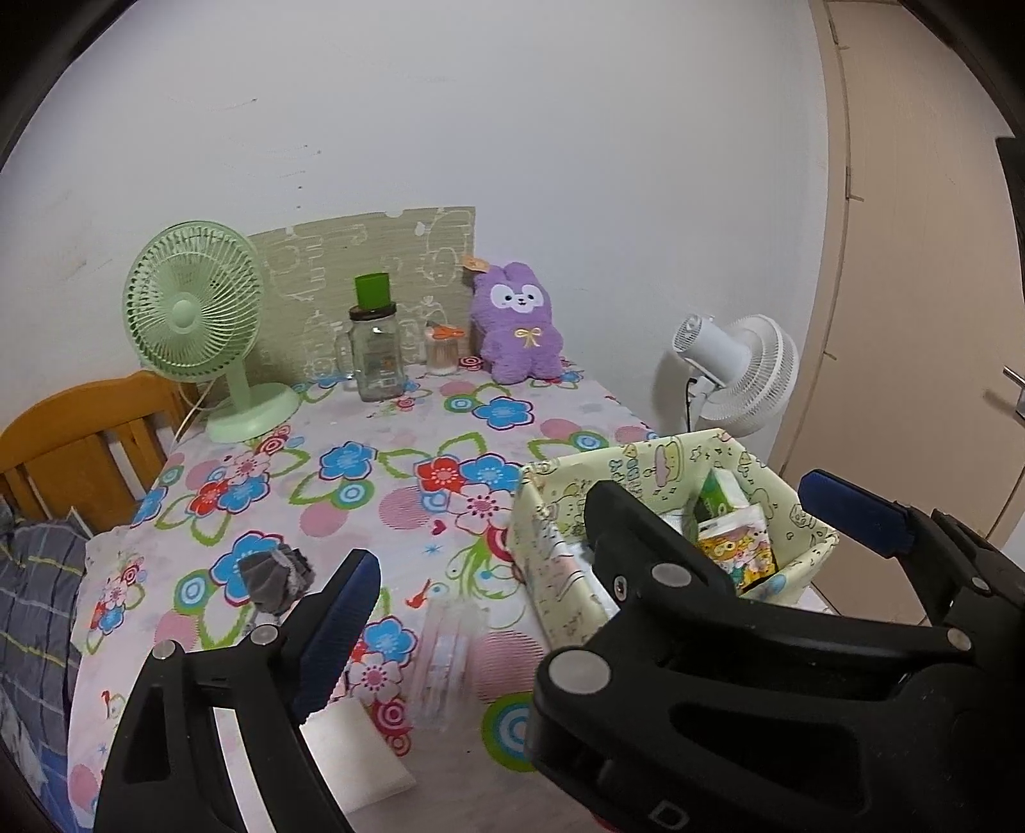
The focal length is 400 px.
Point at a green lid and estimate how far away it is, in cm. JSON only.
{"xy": [371, 288], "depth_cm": 48.9}
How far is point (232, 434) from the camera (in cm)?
46.7
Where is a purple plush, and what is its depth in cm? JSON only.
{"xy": [510, 311], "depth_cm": 59.9}
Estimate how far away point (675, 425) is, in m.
1.018
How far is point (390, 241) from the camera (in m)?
0.573
